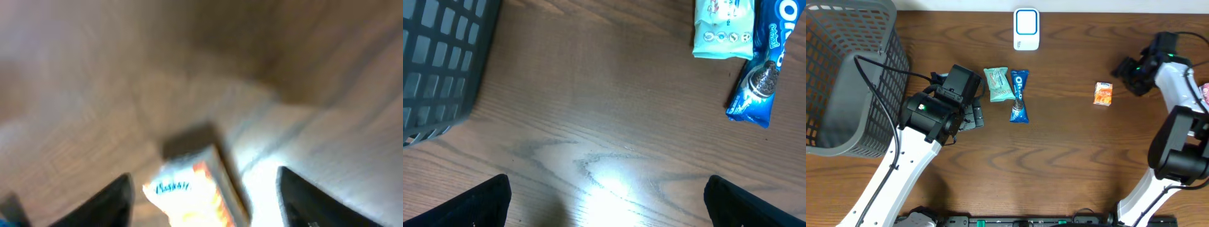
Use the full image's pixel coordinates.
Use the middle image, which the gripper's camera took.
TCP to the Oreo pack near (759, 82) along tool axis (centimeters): 17.7
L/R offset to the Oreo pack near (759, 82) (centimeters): 19.5 right
